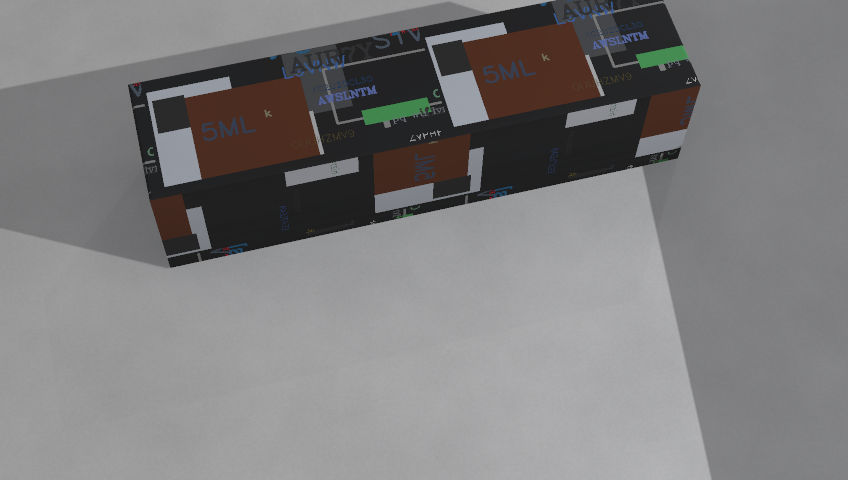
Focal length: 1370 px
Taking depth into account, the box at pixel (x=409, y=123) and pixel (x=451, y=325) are 2.6 inches apart.
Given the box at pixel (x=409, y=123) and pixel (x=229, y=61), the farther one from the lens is pixel (x=229, y=61).
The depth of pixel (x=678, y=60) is 17.1 inches.
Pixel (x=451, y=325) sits 17.2 inches from the camera.
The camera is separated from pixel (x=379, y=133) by 16.5 inches.
